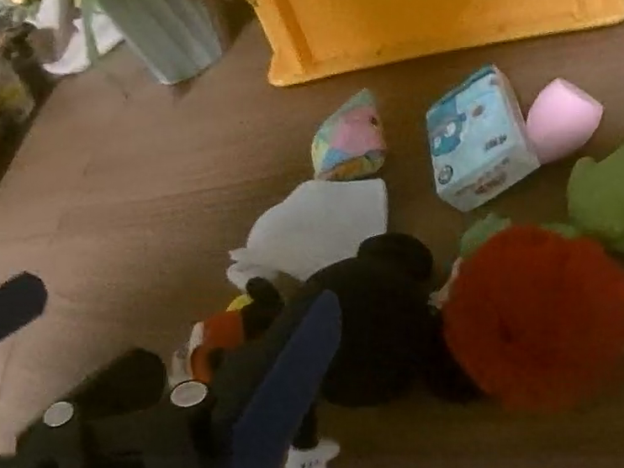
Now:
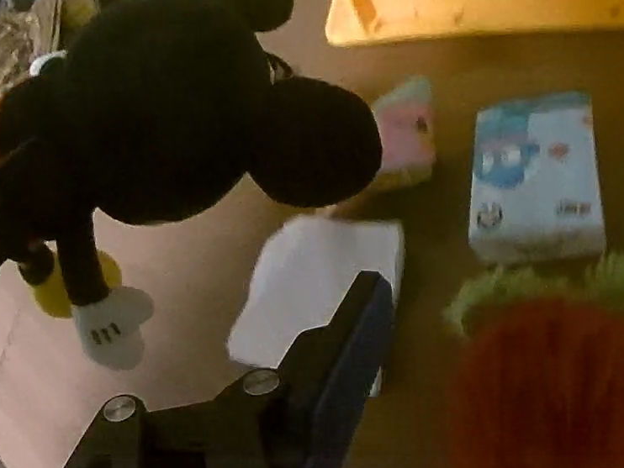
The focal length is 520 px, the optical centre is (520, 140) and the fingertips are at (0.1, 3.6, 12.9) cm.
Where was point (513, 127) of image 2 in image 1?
[447, 111]
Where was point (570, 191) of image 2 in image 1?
[491, 133]
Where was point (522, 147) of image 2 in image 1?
[455, 120]
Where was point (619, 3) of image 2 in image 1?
[504, 22]
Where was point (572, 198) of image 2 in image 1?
[493, 137]
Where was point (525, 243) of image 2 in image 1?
[477, 182]
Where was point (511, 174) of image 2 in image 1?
[452, 141]
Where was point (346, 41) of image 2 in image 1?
[288, 83]
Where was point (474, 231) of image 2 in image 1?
[440, 189]
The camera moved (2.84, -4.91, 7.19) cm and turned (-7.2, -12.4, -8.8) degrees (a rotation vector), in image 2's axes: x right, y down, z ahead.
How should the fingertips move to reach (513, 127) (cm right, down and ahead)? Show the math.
Same point in image 1: (447, 111)
Lens distortion: small
Corrected for the turn = (447, 111) rotated by (7.2, 12.4, 8.8) degrees = (570, 43)
Disparity in y = 43 - 127 = -84 px
Pixels from centre = 43 - 140 = -97 px
Depth = (focal length * move down - pixels from centre * move ahead) / disparity = (520 * (-4.91) - (-97) * 7.19) / (-84) = (-2553.2 - (-697.43)) / (-84) = -1855.77 / (-84) = 22.1 cm
Right of the camera = (x - centre x) * depth / focal length = (513 - 520) * 22.1 / 520 = -0.3 cm
Down from the camera = (y - centre y) * depth / focal length = (127 - 140) * 22.1 / 520 = -0.6 cm
Offset = (right, down, depth) - fingertips = (-0.3, -0.6, 22.1) - (0.1, 3.6, 12.9) = (-0.4, -4.2, 9.2) cm
Between the fingers? no
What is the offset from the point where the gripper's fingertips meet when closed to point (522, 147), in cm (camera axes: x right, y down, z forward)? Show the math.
Same point in image 1: (455, 120)
Lens distortion: small
Corrected for the turn = (455, 120) rotated by (7.2, 12.4, 8.8) degrees = (577, 53)
Disparity in y = 53 - 147 = -94 px
Pixels from centre = 53 - 140 = -87 px
Depth = (focal length * move down - pixels from centre * move ahead) / disparity = (520 * (-4.91) - (-87) * 7.19) / (-94) = (-2553.2 - (-625.53)) / (-94) = -1927.67 / (-94) = 20.5 cm
Right of the camera = (x - centre x) * depth / focal length = (522 - 520) * 20.5 / 520 = 0.1 cm
Down from the camera = (y - centre y) * depth / focal length = (147 - 140) * 20.5 / 520 = 0.3 cm
Offset = (right, down, depth) - fingertips = (0.1, 0.3, 20.5) - (0.1, 3.6, 12.9) = (0.0, -3.3, 7.6) cm
Between the fingers? no
